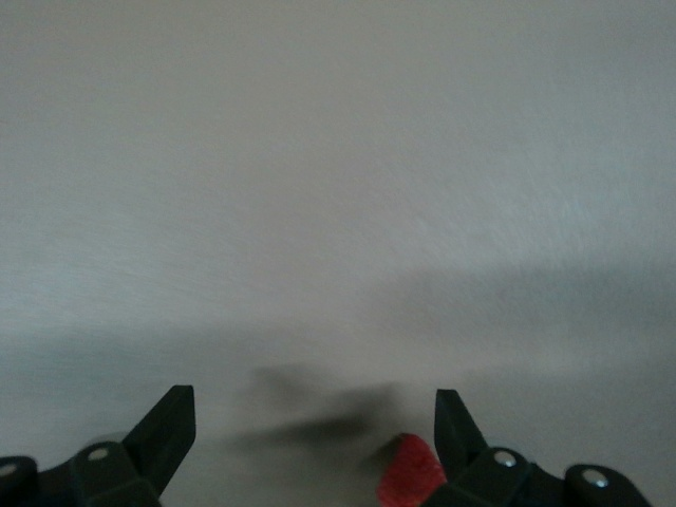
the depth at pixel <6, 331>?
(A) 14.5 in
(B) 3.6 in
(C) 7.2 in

(C) 7.2 in

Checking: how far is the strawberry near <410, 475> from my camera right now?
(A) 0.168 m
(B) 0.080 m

(A) 0.168 m

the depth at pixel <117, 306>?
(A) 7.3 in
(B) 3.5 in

(A) 7.3 in

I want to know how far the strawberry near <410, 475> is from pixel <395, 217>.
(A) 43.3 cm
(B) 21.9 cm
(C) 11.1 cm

(C) 11.1 cm

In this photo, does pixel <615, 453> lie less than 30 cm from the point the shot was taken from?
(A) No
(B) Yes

(B) Yes

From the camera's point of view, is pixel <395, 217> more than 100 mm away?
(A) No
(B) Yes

(B) Yes

